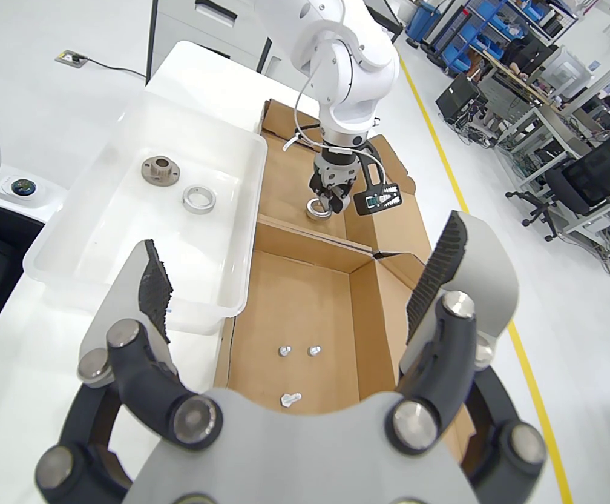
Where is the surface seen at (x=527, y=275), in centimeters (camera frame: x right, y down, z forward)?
(183.7, 20.8, 235.3)

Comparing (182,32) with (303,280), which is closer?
(303,280)

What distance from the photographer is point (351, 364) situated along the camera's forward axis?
0.442 meters

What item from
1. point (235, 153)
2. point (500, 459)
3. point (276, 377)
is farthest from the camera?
point (235, 153)

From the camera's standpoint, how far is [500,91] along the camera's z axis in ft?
11.490

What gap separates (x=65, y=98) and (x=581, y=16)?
24.482 ft

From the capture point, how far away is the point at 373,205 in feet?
1.364

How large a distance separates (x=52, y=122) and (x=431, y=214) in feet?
7.472

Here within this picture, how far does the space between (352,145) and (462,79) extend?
156.55 inches

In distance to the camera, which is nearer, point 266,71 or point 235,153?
point 235,153

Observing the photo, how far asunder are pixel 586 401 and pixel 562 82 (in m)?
3.860

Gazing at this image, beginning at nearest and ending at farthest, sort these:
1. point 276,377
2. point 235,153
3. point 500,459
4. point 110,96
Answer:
point 500,459
point 276,377
point 235,153
point 110,96

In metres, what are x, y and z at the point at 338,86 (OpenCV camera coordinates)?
(0.037, -0.200, 0.332)

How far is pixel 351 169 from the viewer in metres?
0.467

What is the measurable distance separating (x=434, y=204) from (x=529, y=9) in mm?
4860

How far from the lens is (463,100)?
3.247 m

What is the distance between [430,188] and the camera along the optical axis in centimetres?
239.4

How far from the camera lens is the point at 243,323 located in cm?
40.0

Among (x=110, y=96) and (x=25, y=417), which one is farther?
(x=110, y=96)

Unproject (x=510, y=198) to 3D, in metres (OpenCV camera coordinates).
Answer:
(2.229, -0.567, 3.037)

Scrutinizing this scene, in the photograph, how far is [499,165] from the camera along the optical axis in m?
3.446

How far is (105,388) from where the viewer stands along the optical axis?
7.7cm

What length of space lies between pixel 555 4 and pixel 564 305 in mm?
5254
